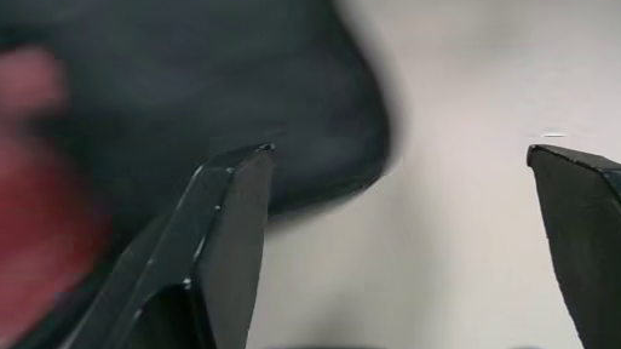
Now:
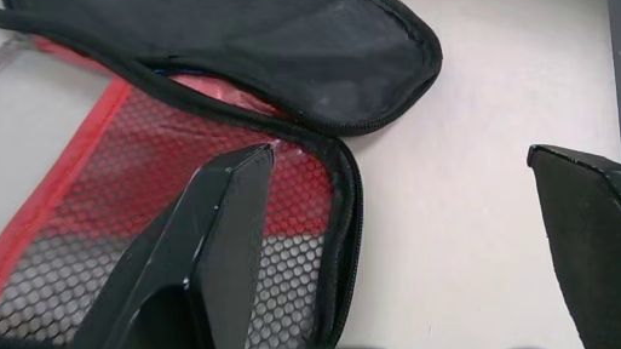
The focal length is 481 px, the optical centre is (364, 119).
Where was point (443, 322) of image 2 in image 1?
[508, 304]
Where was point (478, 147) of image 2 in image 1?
[558, 117]
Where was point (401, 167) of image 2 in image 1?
[469, 129]
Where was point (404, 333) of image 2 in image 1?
[462, 310]
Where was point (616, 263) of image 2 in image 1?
on the gripper
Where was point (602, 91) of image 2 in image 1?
out of view
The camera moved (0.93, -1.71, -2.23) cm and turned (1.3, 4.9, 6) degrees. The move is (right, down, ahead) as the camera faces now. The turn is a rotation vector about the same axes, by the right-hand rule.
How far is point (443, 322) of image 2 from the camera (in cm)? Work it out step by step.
Match in image 1: (508, 304)
Lens distortion: small
Without the rotation = (508, 304) rotated by (-1.3, -4.9, -6) degrees = (484, 298)
Disparity in x = 484 - 443 = 41 px
Pixels from centre = 484 - 364 = 120 px
Depth = (focal length × move right - pixels from centre × move ahead) / disparity = (481 × 0.93 - 120 × (-2.23)) / 41 = (447.33 - (-267.6)) / 41 = 714.93 / 41 = 17.4 cm
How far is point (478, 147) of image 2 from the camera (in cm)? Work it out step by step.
Match in image 1: (558, 117)
Lens distortion: small
Without the rotation = (558, 117) rotated by (-1.3, -4.9, -6) degrees = (511, 110)
Disparity in y = 110 - 147 = -37 px
Pixels from centre = 110 - 119 = -9 px
Depth = (focal length × move down - pixels from centre × move ahead) / disparity = (481 × (-1.71) - (-9) × (-2.23)) / (-37) = (-822.51 - 20.07) / (-37) = -842.58 / (-37) = 22.8 cm
